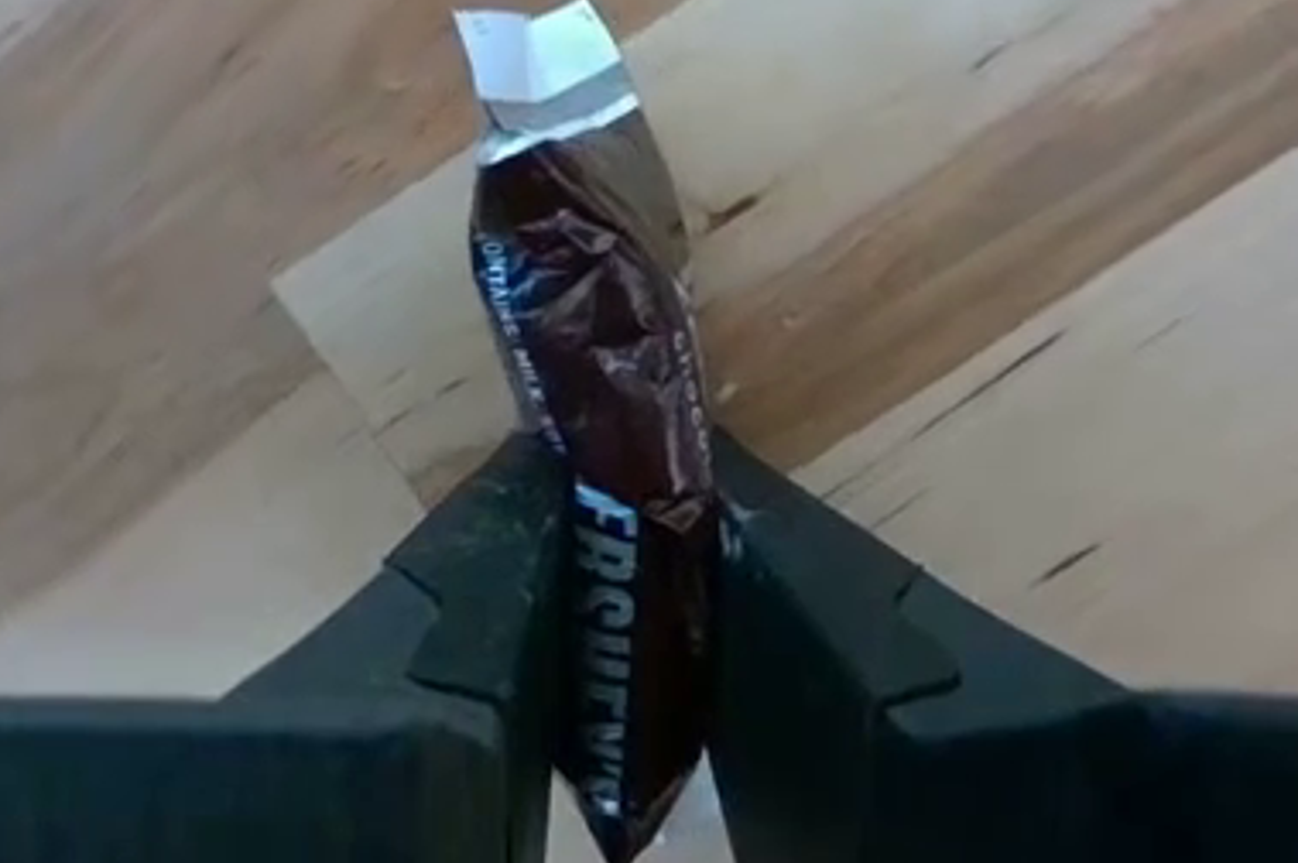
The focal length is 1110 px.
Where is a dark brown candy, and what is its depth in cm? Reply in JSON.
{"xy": [577, 207], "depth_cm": 8.2}
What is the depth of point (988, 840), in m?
0.048
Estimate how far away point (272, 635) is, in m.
0.109
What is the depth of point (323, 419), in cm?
10.6
